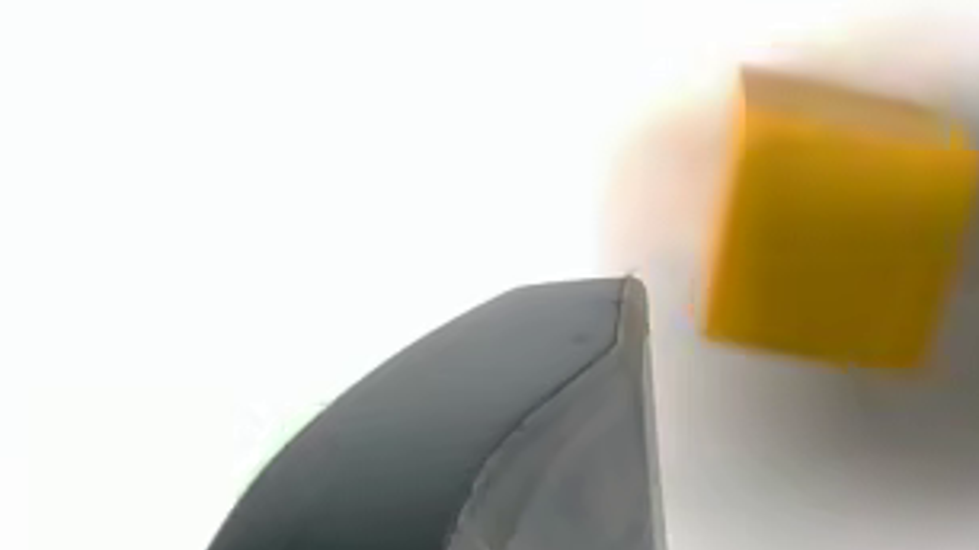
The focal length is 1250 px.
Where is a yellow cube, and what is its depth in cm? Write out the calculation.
Location: (839, 222)
Endpoints: (717, 201), (965, 248)
Size in pixels = √((965 - 717)² + (248 - 201)²) = 252 px
Actual size ≈ 4.2 cm
Depth = focal length · actual size / size in pixels = 1250 · 4.2 / 252 = 20.8 cm
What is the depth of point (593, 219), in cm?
25.0
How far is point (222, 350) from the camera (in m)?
0.265
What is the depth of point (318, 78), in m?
0.240
